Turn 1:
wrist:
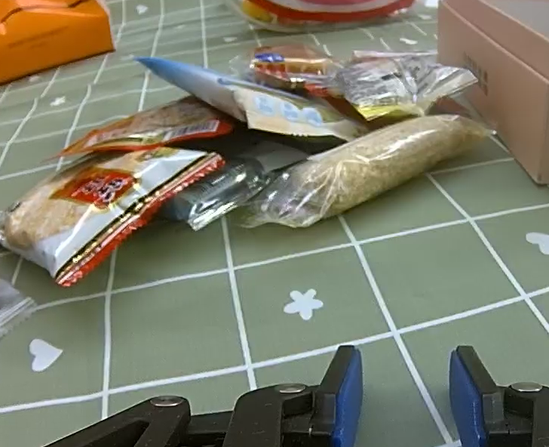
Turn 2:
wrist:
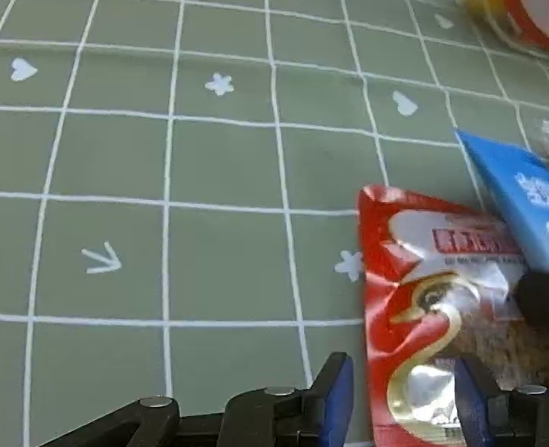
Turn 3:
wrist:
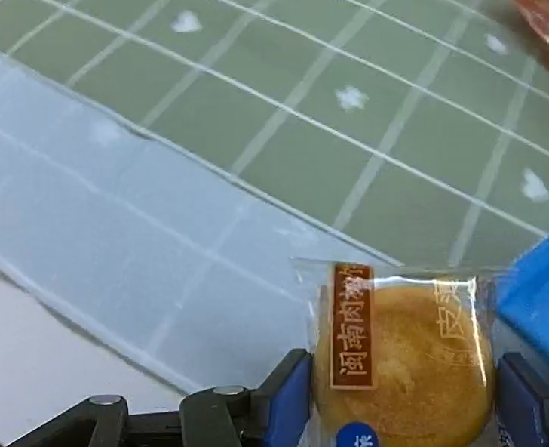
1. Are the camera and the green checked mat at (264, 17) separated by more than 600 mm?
no
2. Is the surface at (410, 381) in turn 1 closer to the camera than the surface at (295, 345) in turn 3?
yes
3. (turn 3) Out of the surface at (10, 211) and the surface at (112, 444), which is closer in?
surface at (112, 444)
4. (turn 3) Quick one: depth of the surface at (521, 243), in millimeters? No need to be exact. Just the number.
239
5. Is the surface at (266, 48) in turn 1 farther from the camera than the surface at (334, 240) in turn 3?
yes
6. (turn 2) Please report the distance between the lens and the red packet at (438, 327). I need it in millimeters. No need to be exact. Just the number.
203
